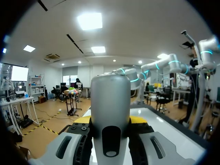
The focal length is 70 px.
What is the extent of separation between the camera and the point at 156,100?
2.115 metres

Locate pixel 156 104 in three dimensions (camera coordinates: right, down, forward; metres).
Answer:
(1.954, 0.863, 2.695)

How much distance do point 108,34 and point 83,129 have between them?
8.546 feet

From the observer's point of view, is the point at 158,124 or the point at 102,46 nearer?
the point at 158,124

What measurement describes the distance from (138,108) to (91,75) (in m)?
4.663

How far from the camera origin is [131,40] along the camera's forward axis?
233.1cm

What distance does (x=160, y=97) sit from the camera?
7.062ft

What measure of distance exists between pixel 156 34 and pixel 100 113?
2.770 metres

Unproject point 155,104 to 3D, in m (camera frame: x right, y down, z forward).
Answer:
(1.982, 0.865, 2.826)

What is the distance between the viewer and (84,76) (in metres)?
4.899

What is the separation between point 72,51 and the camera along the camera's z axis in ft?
9.310

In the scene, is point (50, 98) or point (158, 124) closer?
point (158, 124)

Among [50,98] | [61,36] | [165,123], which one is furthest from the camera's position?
[50,98]

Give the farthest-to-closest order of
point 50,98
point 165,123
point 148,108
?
point 50,98 > point 148,108 > point 165,123

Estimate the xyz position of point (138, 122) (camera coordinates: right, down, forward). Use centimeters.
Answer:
(3.3, 4.7, 7.9)

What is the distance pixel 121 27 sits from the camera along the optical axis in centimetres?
165.4

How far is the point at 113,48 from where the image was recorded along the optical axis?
3.068 meters

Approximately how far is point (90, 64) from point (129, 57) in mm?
2728

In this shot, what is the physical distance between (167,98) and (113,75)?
2903 millimetres

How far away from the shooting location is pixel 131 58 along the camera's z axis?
13.288ft

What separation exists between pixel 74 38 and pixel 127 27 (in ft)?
5.815

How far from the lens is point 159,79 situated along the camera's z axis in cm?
431.1

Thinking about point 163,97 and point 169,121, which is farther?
point 163,97
